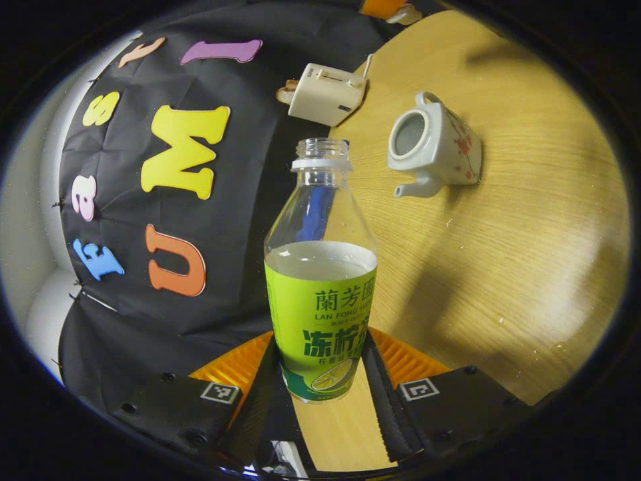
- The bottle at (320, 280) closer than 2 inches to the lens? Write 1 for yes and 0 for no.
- 0
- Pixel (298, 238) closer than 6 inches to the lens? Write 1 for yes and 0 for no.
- 1
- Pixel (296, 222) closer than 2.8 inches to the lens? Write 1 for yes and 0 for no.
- 0
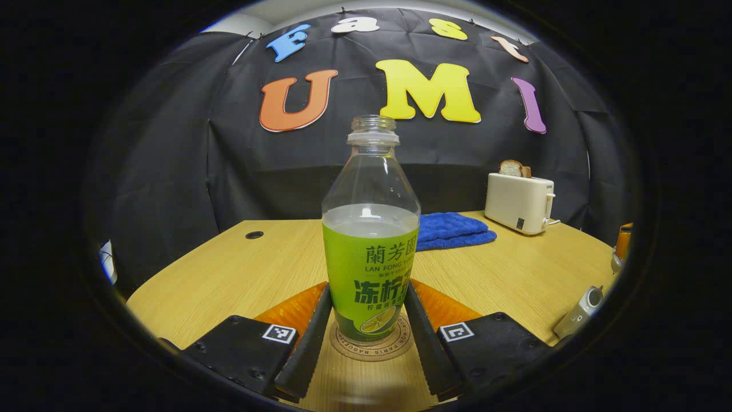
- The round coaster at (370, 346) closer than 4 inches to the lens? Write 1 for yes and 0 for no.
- 0
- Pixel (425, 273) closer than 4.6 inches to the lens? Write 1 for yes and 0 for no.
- 0
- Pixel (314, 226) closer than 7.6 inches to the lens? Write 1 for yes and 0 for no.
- 0
